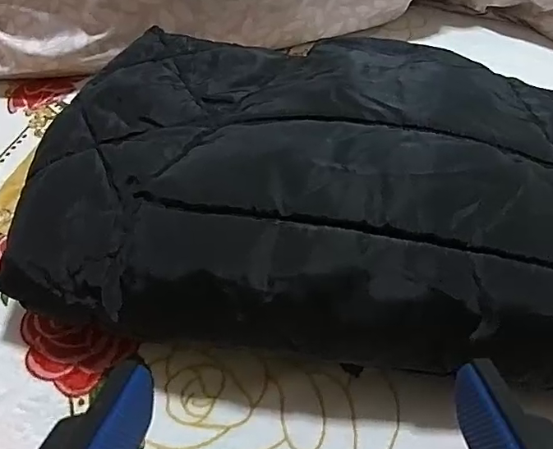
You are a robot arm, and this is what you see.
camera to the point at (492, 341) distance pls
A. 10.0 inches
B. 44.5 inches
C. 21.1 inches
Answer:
A. 10.0 inches
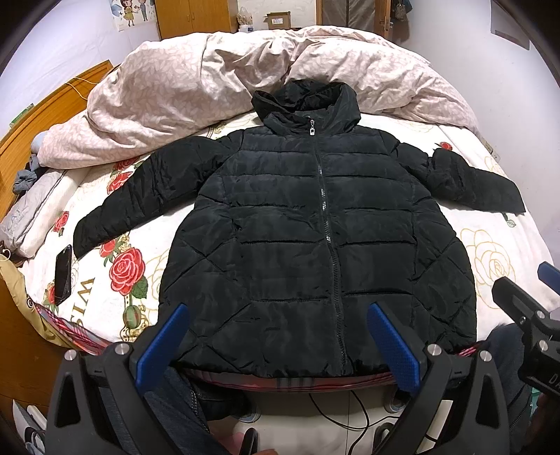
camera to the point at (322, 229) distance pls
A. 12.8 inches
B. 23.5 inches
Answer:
A. 12.8 inches
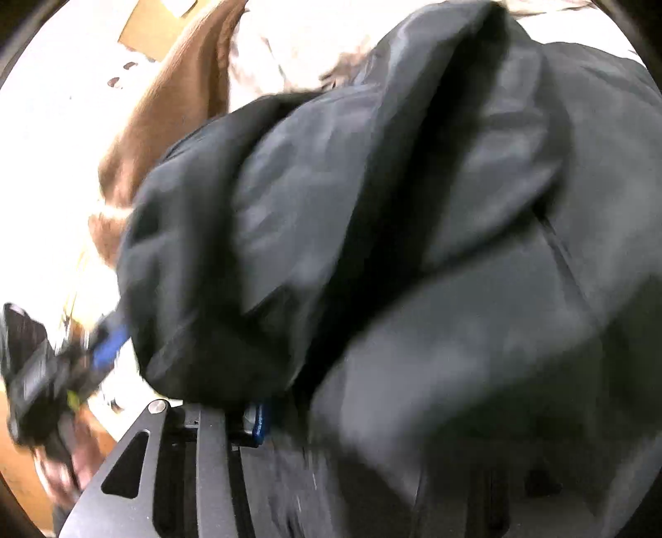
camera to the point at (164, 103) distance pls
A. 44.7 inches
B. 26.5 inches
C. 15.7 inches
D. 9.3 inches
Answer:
D. 9.3 inches
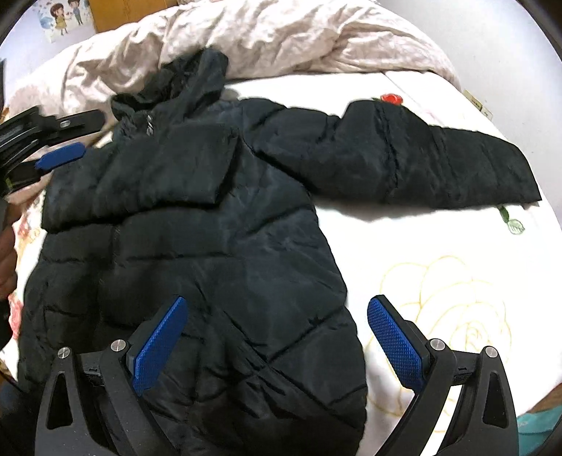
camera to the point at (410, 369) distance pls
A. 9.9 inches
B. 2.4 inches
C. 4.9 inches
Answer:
B. 2.4 inches
